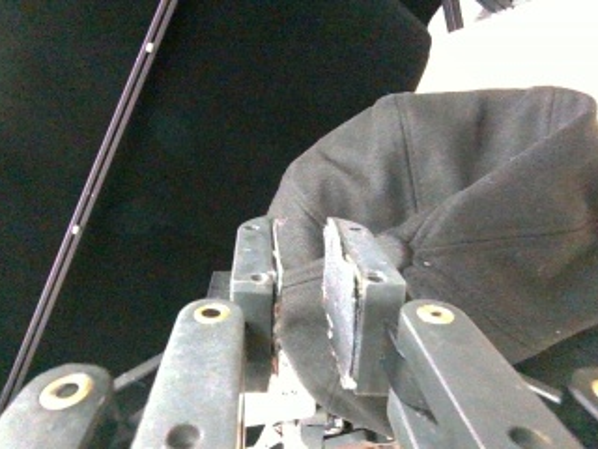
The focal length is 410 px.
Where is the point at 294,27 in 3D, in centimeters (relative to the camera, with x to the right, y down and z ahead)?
(-1.5, -57.0, 117.2)

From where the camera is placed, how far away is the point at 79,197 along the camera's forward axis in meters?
1.045

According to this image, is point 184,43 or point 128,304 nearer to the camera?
point 184,43

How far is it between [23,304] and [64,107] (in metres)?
0.548

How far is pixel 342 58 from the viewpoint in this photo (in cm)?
124.6

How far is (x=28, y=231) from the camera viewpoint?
1.018m

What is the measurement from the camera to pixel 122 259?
113.4 cm

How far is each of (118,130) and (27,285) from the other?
496mm

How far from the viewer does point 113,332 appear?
3.862 feet

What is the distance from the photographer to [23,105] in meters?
0.953

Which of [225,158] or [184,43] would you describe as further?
[225,158]

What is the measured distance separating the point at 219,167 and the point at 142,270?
1.244 feet

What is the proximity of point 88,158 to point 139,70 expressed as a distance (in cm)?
26.7

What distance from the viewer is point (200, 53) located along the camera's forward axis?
109.1 cm

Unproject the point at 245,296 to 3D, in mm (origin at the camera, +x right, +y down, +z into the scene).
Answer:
(-10, 14, 79)

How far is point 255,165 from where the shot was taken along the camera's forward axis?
1222 mm
